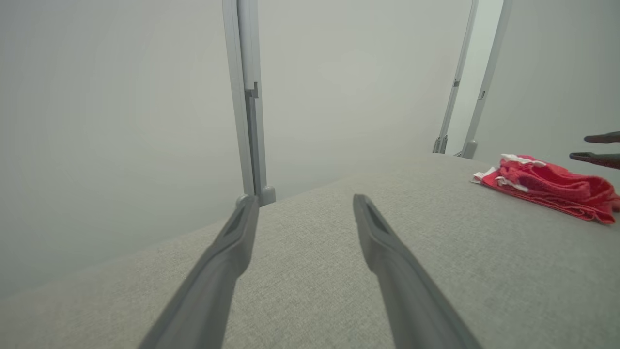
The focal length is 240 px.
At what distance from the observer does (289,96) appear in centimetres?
59.5

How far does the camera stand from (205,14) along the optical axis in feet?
1.372

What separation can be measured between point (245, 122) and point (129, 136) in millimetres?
226

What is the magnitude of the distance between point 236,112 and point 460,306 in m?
0.510

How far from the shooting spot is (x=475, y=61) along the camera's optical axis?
1.010 meters

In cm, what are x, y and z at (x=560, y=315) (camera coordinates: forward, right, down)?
(16.8, 19.0, 9.9)

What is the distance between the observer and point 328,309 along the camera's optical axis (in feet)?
0.575

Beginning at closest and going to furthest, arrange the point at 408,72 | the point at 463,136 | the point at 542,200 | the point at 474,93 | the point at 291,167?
the point at 542,200
the point at 291,167
the point at 408,72
the point at 474,93
the point at 463,136

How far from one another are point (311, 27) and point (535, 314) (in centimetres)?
63.5

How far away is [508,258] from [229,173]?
52.3 centimetres

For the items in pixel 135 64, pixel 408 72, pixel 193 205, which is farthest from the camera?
pixel 408 72

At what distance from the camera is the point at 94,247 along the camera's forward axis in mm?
431

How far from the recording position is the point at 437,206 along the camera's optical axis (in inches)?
12.26

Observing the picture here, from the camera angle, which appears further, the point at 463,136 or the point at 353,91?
the point at 463,136

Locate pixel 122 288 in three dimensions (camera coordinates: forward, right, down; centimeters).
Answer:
(20.0, -16.1, 8.9)

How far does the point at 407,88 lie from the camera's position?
0.884m

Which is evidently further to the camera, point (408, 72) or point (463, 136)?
point (463, 136)

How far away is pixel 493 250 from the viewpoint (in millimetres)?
231

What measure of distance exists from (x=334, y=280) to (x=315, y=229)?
78mm

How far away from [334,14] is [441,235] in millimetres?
589

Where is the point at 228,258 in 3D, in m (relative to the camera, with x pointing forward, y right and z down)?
(0.073, -0.025, 0.023)

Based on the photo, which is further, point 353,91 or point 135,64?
point 353,91

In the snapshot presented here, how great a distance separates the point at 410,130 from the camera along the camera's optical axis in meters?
1.005
